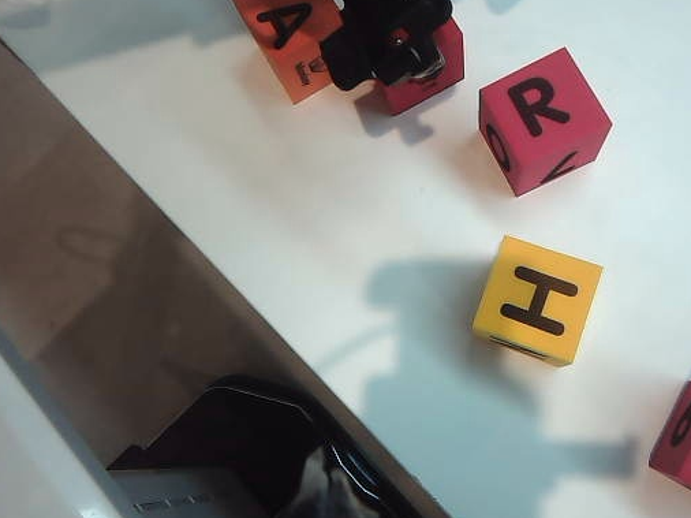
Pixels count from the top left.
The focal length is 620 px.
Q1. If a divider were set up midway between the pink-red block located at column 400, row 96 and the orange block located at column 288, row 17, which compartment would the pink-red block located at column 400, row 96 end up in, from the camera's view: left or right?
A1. right

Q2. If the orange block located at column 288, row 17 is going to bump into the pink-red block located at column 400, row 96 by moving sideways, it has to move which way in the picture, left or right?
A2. right

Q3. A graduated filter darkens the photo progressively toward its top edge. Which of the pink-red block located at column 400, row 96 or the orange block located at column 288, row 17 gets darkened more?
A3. the orange block

